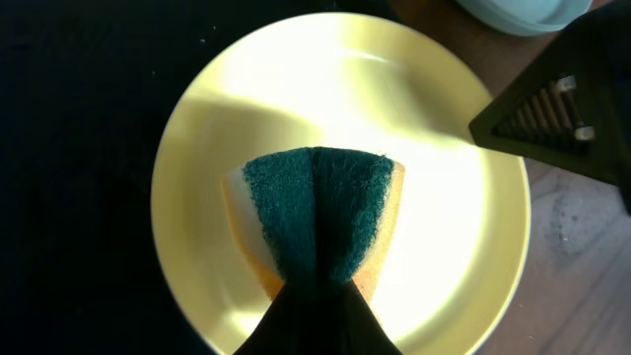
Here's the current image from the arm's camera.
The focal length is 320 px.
I'd like the distance from the camera to pixel 351,199. (Unit: centimeters) 8.8 cm
Which is at a greater distance from the camera, pixel 358,165 or pixel 550,77? pixel 550,77
How far is the folded green sponge located at 317,213 from where the picture was taken? (Unit: centimeters) 8.6 cm
Does pixel 137,63 appear closer to the camera than pixel 502,43 in this picture? yes
How far from the camera would you say pixel 36,107 is? (Unit: centimeters) 14.6 cm
